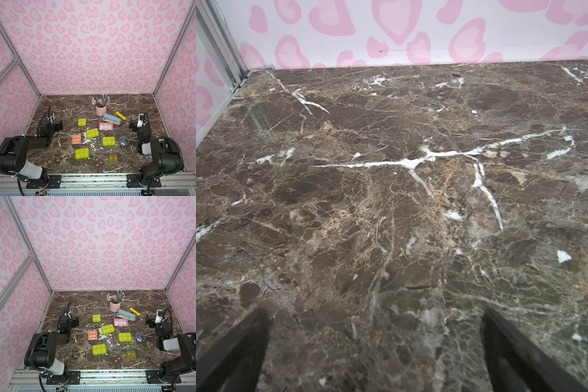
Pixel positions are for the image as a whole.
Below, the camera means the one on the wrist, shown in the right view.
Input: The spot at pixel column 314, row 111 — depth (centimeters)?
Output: Roughly 28.2cm from the viewpoint.
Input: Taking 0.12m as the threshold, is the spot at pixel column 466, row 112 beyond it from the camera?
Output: yes
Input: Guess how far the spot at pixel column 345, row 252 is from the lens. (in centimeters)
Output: The depth is 17.5cm.
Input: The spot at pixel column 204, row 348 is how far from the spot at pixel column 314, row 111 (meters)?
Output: 0.250m or so.
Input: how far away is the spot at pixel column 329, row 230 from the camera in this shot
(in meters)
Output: Approximately 0.187m.
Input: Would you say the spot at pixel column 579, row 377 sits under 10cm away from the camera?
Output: no
